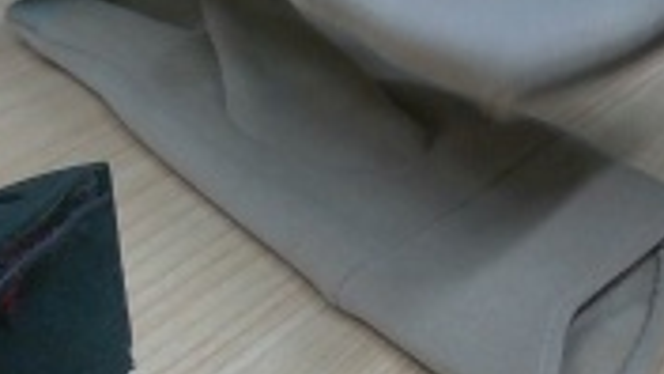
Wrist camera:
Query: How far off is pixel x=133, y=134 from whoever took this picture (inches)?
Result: 9.9 in
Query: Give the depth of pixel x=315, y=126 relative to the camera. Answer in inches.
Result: 9.2 in
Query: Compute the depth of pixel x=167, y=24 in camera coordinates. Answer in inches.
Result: 11.4 in
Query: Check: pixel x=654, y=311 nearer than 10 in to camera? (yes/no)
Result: Yes
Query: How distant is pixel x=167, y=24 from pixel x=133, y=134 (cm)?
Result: 5.6 cm
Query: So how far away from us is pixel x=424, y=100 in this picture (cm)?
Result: 24.0 cm
